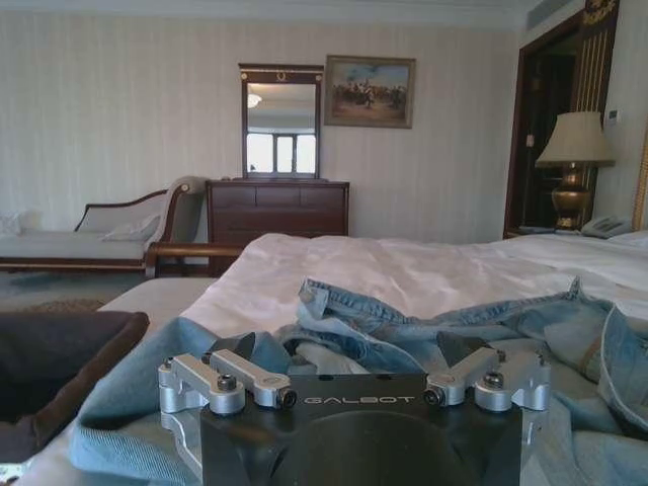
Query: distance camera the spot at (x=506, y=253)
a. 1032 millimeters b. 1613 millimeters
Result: b. 1613 millimeters
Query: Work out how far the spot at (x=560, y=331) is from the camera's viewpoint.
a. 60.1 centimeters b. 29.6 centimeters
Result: a. 60.1 centimeters
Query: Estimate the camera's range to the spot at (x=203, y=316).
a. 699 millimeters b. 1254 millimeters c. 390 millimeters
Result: a. 699 millimeters
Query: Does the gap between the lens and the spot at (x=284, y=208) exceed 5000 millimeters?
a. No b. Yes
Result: a. No
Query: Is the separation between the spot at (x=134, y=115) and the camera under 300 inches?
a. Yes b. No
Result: a. Yes
